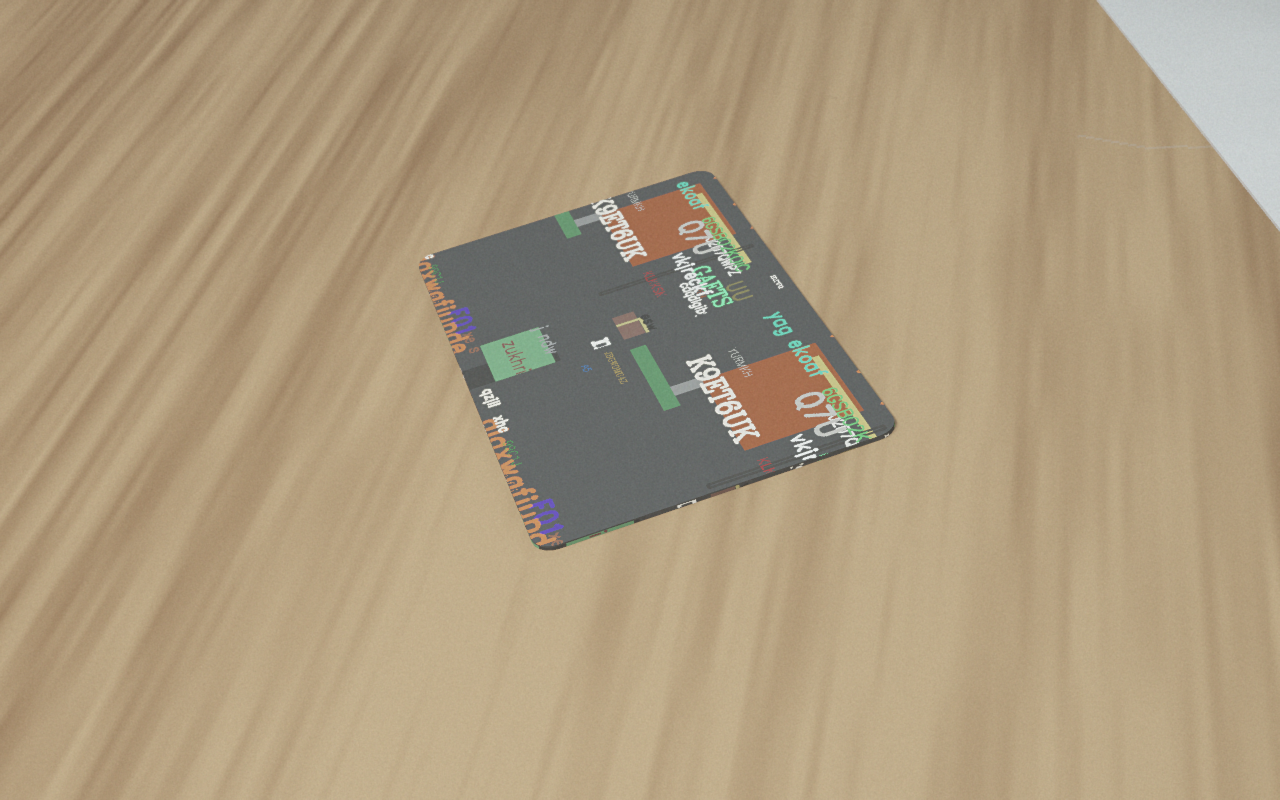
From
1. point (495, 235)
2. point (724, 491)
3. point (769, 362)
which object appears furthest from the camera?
point (495, 235)

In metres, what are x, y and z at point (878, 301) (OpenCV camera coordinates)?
(0.037, -0.015, 0.292)

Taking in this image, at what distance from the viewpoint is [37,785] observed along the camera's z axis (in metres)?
0.240

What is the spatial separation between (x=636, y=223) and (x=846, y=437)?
0.241 feet

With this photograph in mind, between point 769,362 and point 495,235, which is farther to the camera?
point 495,235

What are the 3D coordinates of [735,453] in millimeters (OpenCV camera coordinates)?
(13, 8, 267)

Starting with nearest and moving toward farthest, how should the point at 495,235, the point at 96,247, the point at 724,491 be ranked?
the point at 724,491, the point at 495,235, the point at 96,247

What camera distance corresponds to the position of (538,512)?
26.4 cm

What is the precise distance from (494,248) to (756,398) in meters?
0.069

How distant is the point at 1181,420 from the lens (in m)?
0.256

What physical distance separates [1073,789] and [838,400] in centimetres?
7.9

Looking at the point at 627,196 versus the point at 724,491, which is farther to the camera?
the point at 627,196

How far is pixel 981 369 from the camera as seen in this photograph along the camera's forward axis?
0.274 metres

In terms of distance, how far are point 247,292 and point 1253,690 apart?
18.6 centimetres

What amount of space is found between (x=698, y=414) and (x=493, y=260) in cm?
6.2

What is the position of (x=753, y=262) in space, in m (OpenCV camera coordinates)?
(0.018, -0.022, 0.306)

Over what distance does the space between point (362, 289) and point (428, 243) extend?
0.016 meters

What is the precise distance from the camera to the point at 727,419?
0.274 m

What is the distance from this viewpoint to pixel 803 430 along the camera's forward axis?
268 millimetres

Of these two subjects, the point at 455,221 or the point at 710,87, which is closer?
the point at 455,221

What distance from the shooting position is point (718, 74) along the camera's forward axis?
1.192 feet

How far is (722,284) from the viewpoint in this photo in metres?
0.302

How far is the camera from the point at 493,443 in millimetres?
279
